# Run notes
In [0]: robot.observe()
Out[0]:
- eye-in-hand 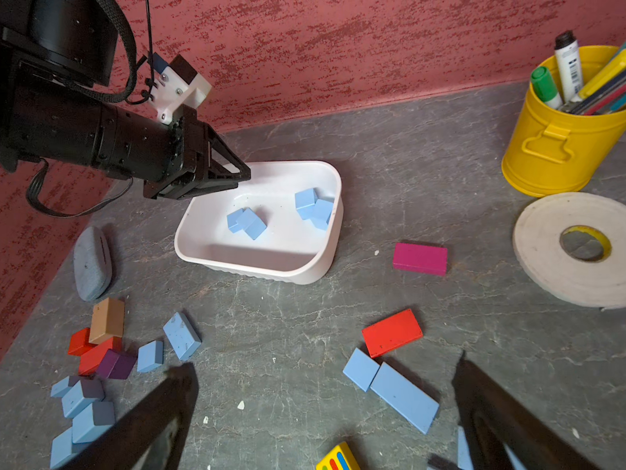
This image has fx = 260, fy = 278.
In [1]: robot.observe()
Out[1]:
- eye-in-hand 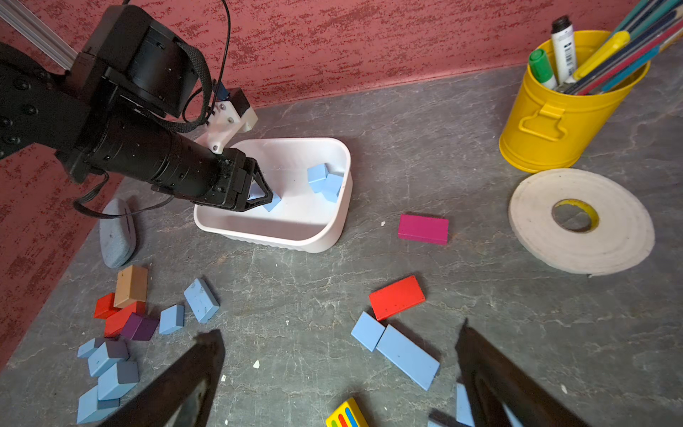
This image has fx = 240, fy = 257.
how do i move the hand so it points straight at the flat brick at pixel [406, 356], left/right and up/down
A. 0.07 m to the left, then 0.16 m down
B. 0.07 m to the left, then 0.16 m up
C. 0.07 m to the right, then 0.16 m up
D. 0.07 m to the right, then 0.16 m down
D
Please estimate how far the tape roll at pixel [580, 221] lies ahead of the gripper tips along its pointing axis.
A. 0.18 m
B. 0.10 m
A
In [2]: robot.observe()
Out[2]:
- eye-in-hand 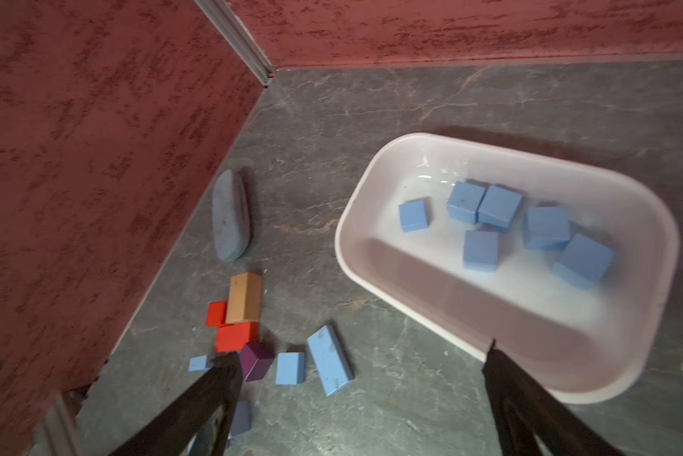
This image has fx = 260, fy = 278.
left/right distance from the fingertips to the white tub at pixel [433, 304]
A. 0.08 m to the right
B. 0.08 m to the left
A
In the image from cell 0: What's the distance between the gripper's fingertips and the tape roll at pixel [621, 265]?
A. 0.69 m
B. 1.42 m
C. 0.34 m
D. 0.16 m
C
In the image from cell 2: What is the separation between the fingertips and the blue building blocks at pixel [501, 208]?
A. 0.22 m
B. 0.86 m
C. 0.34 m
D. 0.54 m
A
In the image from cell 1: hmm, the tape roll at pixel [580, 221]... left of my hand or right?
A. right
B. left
A
